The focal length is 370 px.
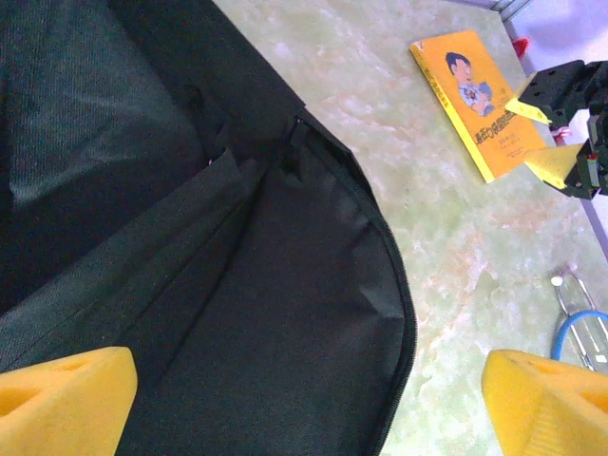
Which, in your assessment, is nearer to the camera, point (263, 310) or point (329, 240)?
point (263, 310)

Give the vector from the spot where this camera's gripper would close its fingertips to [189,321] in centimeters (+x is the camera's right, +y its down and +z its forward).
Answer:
(-7.2, 2.9, 13.7)

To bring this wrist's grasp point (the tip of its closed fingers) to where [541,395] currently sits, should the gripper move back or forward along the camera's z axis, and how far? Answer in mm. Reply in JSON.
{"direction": "back", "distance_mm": 23}

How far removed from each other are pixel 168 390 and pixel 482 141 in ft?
1.530

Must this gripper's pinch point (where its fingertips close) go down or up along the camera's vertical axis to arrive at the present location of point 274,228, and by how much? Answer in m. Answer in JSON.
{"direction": "up", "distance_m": 0.029}

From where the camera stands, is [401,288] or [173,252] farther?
[401,288]

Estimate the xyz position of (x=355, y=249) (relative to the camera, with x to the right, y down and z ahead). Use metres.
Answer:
(0.040, 0.017, 0.289)

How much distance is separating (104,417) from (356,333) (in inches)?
7.95

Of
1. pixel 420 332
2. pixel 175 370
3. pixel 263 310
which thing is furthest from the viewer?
pixel 420 332

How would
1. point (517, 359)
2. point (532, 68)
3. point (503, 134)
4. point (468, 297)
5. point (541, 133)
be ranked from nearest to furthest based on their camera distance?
1. point (517, 359)
2. point (468, 297)
3. point (503, 134)
4. point (541, 133)
5. point (532, 68)

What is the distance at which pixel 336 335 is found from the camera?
0.259 metres

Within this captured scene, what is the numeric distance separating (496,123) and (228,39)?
1.317 ft

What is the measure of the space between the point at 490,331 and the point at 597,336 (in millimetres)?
207

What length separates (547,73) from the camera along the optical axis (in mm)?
355

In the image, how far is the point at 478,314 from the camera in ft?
1.360

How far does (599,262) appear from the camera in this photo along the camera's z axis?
55.9 cm

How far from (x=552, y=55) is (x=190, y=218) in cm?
71.0

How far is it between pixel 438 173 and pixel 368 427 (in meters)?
0.311

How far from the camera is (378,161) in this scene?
414mm

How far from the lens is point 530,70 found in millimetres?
674

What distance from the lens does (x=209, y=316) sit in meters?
0.237

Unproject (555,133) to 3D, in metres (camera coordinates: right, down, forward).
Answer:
(0.444, -0.167, 0.654)

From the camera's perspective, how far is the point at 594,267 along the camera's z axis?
0.549 m

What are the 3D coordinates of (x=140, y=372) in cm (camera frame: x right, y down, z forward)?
(-9.4, 8.4, 21.3)

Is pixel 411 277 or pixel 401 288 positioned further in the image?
pixel 411 277

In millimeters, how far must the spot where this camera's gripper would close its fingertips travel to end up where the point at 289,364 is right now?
159

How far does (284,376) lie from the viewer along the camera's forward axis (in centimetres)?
23.9
